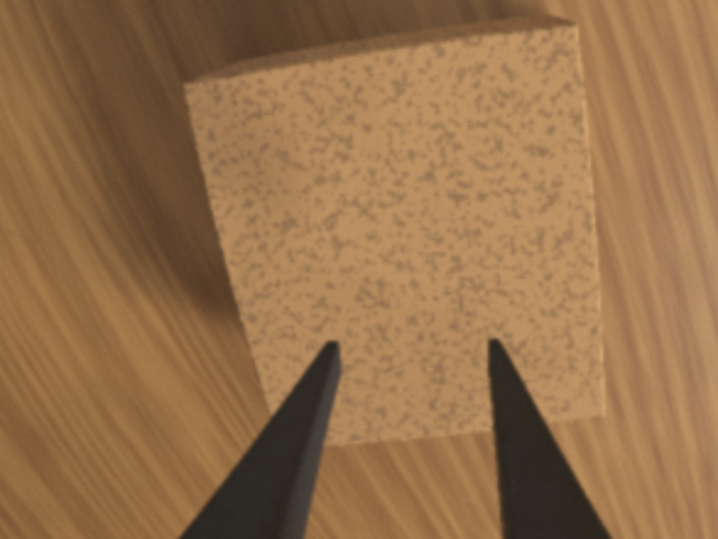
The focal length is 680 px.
Would you say the box seen at x=410, y=221 sits under 40 centimeters away from the camera?
yep
closer one? the point at x=383, y=3 / the point at x=618, y=474
point at x=383, y=3
How far back from the lens is the point at x=432, y=246, in centimeters?
18.5
What distance is there between the box seen at x=410, y=221 and the point at x=459, y=336, in centimeters?
3.8
Depth to the point at x=665, y=236, please. I need it in centimeters.
23.2
